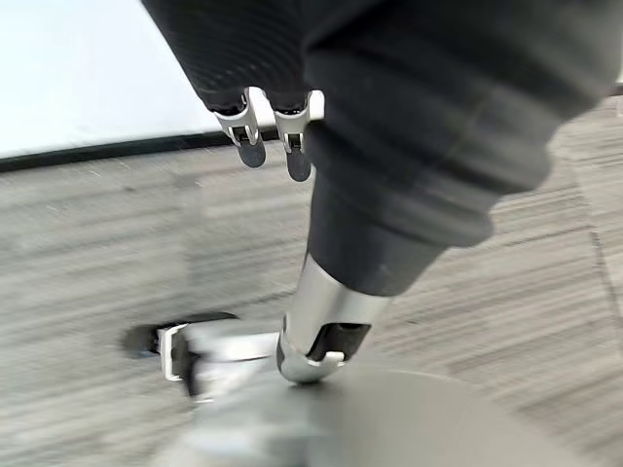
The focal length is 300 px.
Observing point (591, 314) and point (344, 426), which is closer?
point (344, 426)

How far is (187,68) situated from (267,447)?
12.5 centimetres

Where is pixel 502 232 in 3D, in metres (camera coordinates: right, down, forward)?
(0.403, -0.040, 0.665)

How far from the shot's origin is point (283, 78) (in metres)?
0.085

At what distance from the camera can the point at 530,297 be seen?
657 mm

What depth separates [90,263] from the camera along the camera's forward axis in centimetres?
52.1

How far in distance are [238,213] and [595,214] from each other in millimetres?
814

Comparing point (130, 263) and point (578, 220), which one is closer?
point (130, 263)

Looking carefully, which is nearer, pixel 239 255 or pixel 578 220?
pixel 239 255

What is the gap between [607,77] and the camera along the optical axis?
0.048m

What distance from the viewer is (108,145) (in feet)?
1.796

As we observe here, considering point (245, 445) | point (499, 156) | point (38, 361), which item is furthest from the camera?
point (38, 361)

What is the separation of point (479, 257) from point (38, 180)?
0.845m

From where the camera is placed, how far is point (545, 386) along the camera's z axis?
0.635 m

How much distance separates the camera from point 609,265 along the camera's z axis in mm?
706

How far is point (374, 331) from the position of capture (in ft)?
1.920

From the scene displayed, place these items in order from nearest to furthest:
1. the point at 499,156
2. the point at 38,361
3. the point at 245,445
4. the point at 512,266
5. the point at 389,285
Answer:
the point at 499,156, the point at 389,285, the point at 245,445, the point at 38,361, the point at 512,266

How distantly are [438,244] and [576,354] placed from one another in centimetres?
82.8

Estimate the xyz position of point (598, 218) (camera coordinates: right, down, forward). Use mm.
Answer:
(662, -76, 717)

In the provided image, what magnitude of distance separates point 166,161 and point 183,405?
0.429 m

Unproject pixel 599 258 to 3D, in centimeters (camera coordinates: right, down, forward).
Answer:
(65.0, 1.8, 70.2)

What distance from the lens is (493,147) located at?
53mm

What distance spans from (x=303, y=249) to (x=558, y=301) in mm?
572
